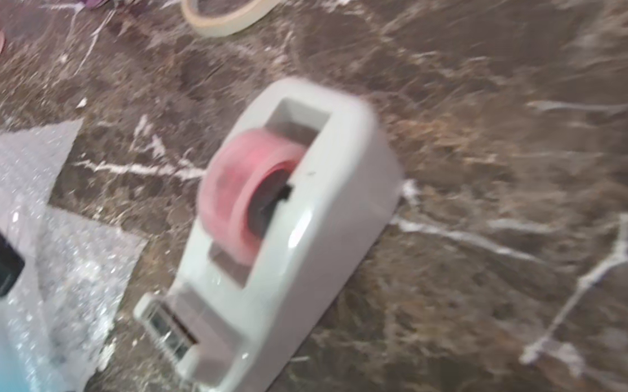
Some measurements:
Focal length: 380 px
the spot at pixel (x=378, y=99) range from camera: 194 mm
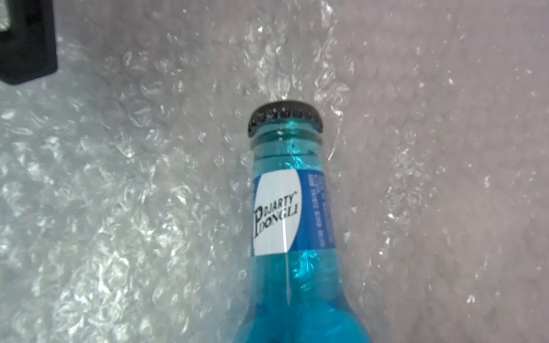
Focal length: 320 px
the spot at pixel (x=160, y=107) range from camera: 153 mm
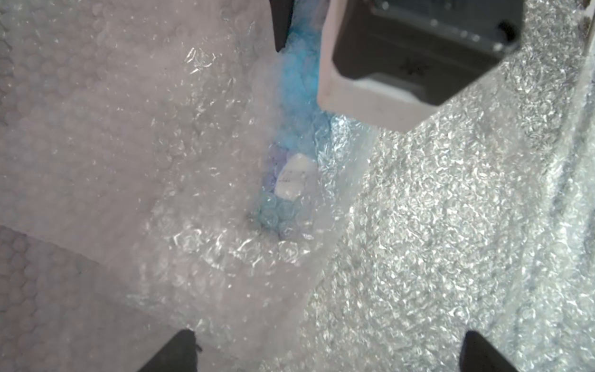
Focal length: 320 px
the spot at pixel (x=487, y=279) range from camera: 215 mm
